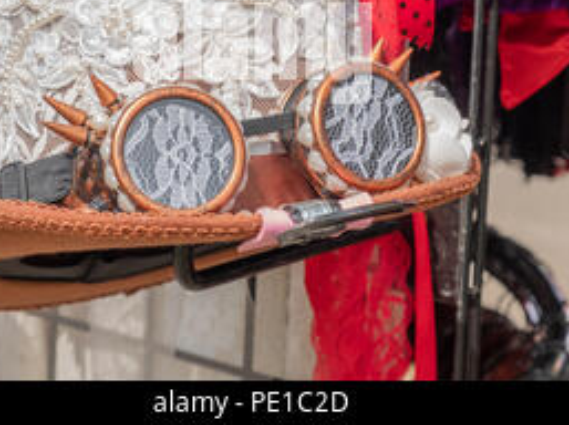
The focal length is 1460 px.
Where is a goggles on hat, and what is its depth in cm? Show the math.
Position in the image: (215, 142)
Opposite edges: (52, 129), (423, 120)
Apparent size = sqrt((423 - 52)**2 + (129 - 120)**2) = 371 px
Actual size ~ 18.2 cm
Distance from the camera = focal length * actual size / apparent size = 1460 * 18.2 / 371 = 71.6 cm
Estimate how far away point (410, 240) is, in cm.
96.1
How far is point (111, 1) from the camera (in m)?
0.730
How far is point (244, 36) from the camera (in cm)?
74.7
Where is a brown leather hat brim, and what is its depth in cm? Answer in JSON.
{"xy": [40, 229], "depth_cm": 68.7}
